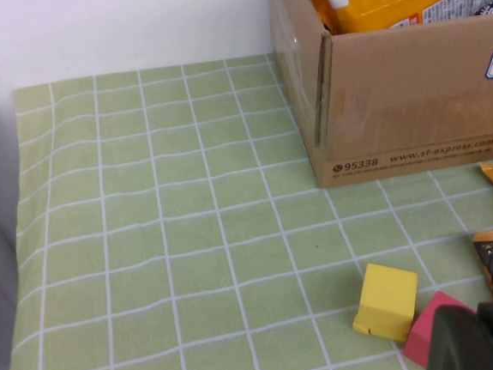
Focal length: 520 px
Q1. In a horizontally flipped print of this photo, which half, right or left, should you tell a friend to check for the pink cube near (417, 343)?
A1. Left

Q2. From the point of view of a person staring straight into this camera, is the yellow cube near (388, 292) toward their left or right?
A2. Left

Q3. Should a planner that only sees the right half of the picture be able to grasp the yellow cube near (388, 292)?
A3. Yes

